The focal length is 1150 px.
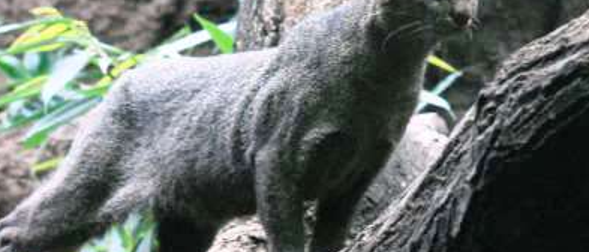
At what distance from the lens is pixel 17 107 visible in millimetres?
7397

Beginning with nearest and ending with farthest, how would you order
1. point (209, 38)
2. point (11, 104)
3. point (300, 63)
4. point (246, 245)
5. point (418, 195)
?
point (418, 195)
point (300, 63)
point (246, 245)
point (209, 38)
point (11, 104)

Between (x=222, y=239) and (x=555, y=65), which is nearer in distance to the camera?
(x=555, y=65)

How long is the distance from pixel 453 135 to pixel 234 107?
5.41ft

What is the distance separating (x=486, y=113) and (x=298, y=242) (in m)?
1.53

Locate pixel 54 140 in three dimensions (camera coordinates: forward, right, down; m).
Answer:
(7.81, -1.62, 0.10)

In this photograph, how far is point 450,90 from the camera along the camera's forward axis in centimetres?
786

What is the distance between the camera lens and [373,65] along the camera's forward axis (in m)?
4.11

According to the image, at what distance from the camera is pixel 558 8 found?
7.66 metres

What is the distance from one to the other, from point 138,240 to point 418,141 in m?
1.62

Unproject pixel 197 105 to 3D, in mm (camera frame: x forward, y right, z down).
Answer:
(4644, -393, -82)

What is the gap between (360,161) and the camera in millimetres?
4228

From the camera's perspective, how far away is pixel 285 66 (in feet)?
14.1

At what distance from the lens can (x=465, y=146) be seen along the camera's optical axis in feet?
9.37

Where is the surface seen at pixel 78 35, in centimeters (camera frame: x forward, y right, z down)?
(606, -113, -48)

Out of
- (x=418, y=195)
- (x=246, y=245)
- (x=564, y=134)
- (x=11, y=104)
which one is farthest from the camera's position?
(x=11, y=104)

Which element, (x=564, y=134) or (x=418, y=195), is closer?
(x=564, y=134)

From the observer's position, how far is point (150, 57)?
20.1 feet

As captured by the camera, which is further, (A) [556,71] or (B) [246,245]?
(B) [246,245]

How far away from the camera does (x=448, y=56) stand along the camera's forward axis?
7.86m

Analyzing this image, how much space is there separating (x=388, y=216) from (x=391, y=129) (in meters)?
1.07

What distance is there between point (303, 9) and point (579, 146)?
3218 mm

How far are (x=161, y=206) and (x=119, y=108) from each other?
45cm
